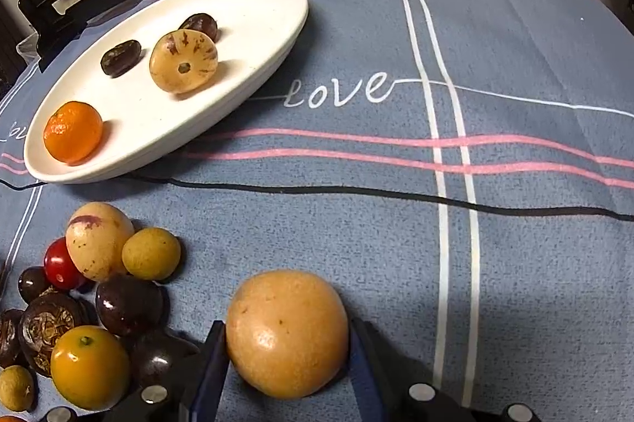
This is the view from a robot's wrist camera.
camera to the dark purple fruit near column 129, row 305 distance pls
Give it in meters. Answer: 0.132 meters
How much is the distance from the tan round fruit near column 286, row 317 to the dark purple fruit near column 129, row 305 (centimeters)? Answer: 7.5 centimeters
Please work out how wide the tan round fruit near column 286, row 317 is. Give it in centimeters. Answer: 4.0 centimeters
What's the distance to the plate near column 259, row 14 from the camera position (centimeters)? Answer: 23.6 centimeters
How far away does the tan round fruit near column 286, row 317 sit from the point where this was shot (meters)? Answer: 0.101 meters
